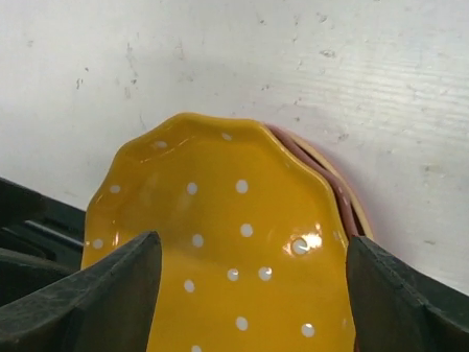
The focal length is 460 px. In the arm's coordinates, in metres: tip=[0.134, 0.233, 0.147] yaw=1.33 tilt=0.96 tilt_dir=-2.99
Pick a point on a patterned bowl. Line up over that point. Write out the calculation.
Patterned bowl: pixel (207, 184)
Going straight down, the gripper lands at: (345, 220)
Gap right in the picture ~ -0.087 m
Gap up in the picture ~ 0.019 m
Picture right, in the arm's axes = (cos(yaw), sin(yaw)) = (cos(1.33), sin(1.33)) = (0.238, 0.971)
Picture up, in the arm's axes = (-sin(yaw), cos(yaw)) = (-0.971, 0.238)
Move = gap right * picture right + gap up * picture up = -0.087 * (0.238, 0.971) + 0.019 * (-0.971, 0.238) = (-0.039, -0.080) m
New position = tip + move = (0.134, 0.233) + (-0.039, -0.080) = (0.095, 0.153) m
Distance to move = sqrt((-0.039)**2 + (-0.080)**2) = 0.089 m
Already lined up (within 0.02 m)? 0.089 >= 0.02, so no
